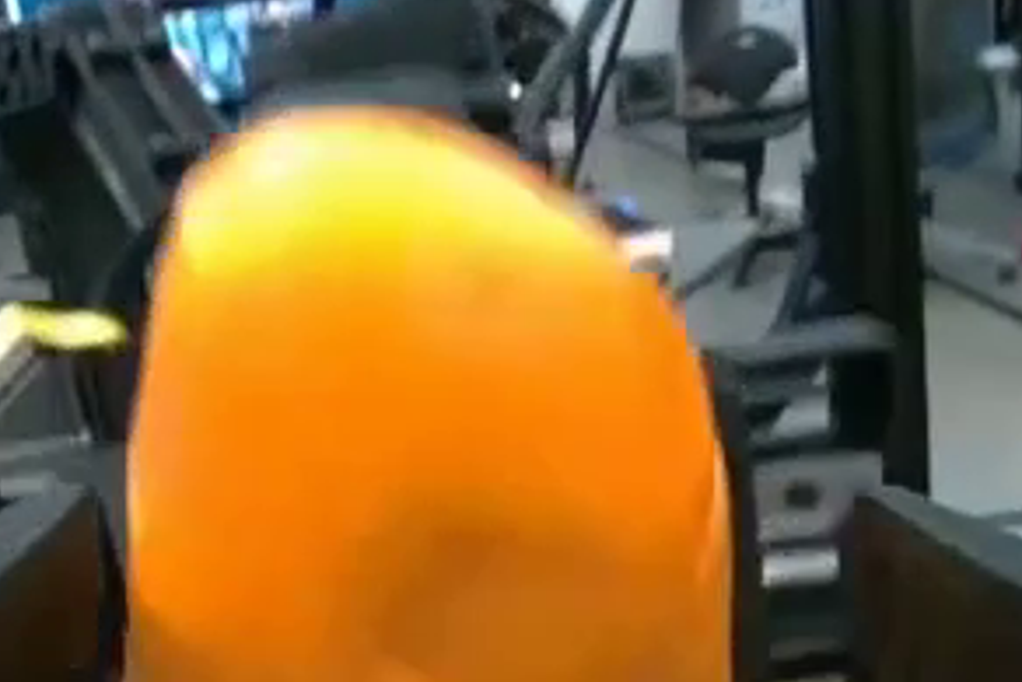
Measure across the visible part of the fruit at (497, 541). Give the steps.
Actual size: about 5.4 cm
Edges: (129, 535), (731, 546)
Apparent size = sqrt((731 - 129)^2 + (546 - 535)^2) = 602 px
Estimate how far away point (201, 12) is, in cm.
140.6
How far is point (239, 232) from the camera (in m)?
0.093
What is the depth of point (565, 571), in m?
0.093
